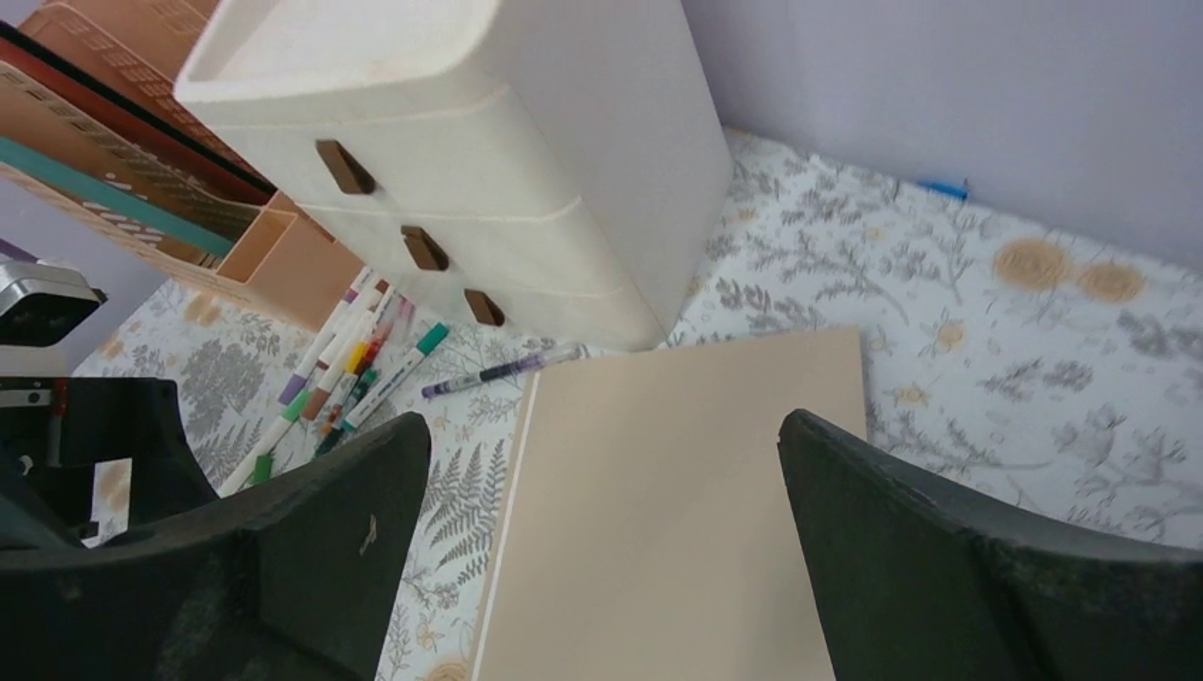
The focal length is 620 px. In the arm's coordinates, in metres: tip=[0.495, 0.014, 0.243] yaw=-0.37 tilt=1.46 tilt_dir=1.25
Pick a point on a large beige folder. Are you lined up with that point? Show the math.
Large beige folder: pixel (649, 588)
Going straight down, the gripper lands at: (779, 599)
Offset right in the image ≈ -0.075 m
Offset up in the image ≈ 0.012 m
Image right, in the arm's axes = (cos(yaw), sin(yaw)) = (cos(-0.37), sin(-0.37)) = (0.932, -0.362)
Image up, in the arm's axes = (-sin(yaw), cos(yaw)) = (0.362, 0.932)
Move = offset right * image right + offset up * image up = -0.075 * (0.932, -0.362) + 0.012 * (0.362, 0.932) = (-0.066, 0.038) m
Goal = tip + move = (0.495, 0.014) + (-0.066, 0.038) = (0.429, 0.052) m
Distance to move = sqrt((-0.066)^2 + 0.038^2) = 0.076 m
Lined up (within 0.02 m)? 0.076 >= 0.02, so no
